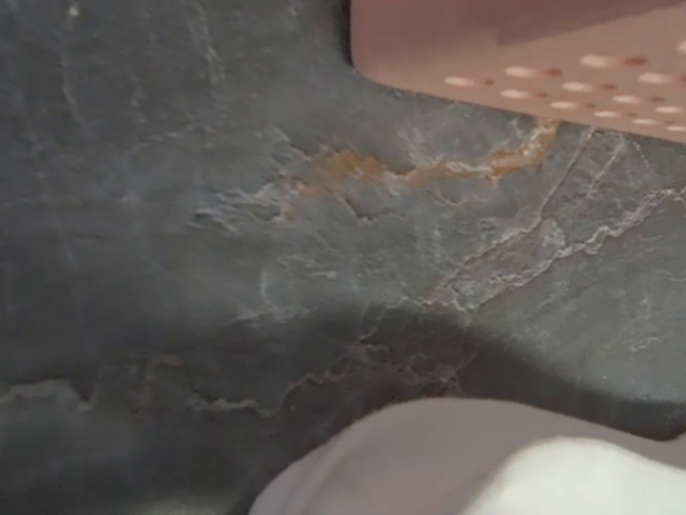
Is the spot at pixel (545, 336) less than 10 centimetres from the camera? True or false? False
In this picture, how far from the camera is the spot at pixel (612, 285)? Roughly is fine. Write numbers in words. Eighteen centimetres
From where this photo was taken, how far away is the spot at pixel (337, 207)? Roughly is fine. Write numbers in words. Thirteen centimetres
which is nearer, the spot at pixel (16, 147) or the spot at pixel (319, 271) The spot at pixel (16, 147)
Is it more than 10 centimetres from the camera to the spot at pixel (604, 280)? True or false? True
